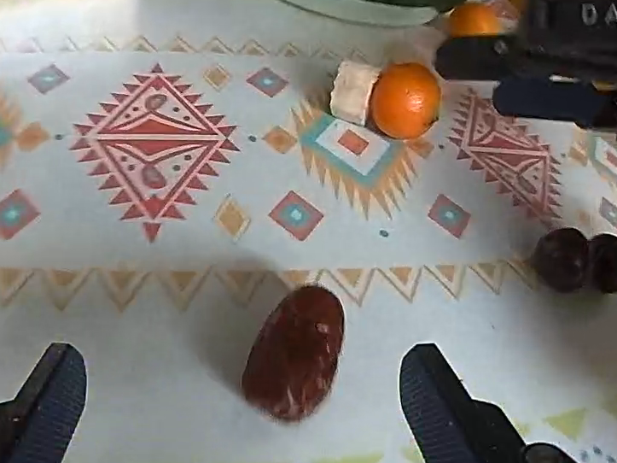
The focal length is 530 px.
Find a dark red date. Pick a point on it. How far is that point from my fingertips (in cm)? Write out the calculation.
Where the fingertips would meet: pixel (243, 348), depth ≈ 13.1 cm
Dark red date: pixel (293, 354), depth ≈ 14.2 cm
Ahead = object depth - fingertip depth = 14.2 - 13.1 = 1.1 cm
Right of the fingertips ≈ 1.4 cm
Down from the fingertips ≈ 0.5 cm
Total distance = √(ahead² + right² + down²) = √(1.1² + 1.4² + 0.5²) = 1.8 cm
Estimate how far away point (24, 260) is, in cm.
17.9
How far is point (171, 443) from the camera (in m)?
0.145
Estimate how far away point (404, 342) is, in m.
0.177
